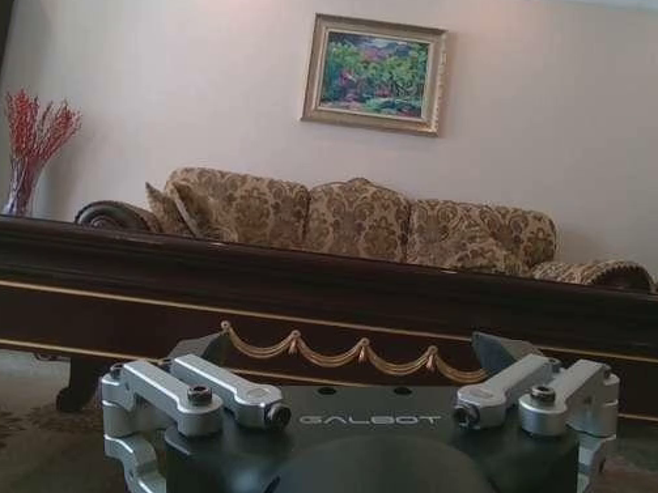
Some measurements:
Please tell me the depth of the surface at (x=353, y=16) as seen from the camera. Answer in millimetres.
3025 mm

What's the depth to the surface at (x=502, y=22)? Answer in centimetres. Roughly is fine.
304 cm

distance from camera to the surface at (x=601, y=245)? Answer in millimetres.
2946 mm

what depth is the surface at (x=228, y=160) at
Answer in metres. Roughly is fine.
2.96 m

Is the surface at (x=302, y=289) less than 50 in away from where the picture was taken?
Yes

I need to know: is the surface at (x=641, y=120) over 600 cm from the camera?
No

